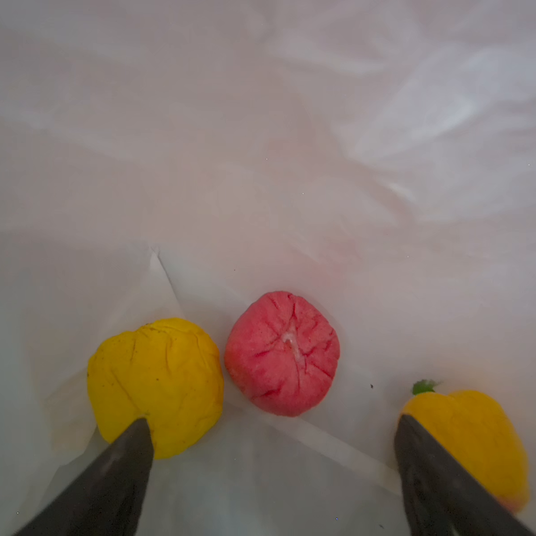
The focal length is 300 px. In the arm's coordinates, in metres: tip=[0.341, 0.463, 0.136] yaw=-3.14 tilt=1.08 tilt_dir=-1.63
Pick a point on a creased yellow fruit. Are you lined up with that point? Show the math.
Creased yellow fruit: pixel (154, 371)
Going straight down, the gripper lands at: (244, 459)
Gap right in the picture ≈ -0.052 m
Gap up in the picture ≈ 0.033 m
Picture right, in the arm's axes = (cos(yaw), sin(yaw)) = (cos(-3.14), sin(-3.14)) = (-1.000, -0.002)
Picture up, in the arm's axes = (-sin(yaw), cos(yaw)) = (0.002, -1.000)
Move = gap right × picture right + gap up × picture up = -0.052 × (-1.000, -0.002) + 0.033 × (0.002, -1.000) = (0.052, -0.033) m
New position = tip + move = (0.341, 0.463) + (0.052, -0.033) = (0.393, 0.430) m
Length of the move = √(0.052² + (-0.033)²) = 0.062 m
Lined up (within 0.02 m)? 0.062 ≥ 0.02, so no
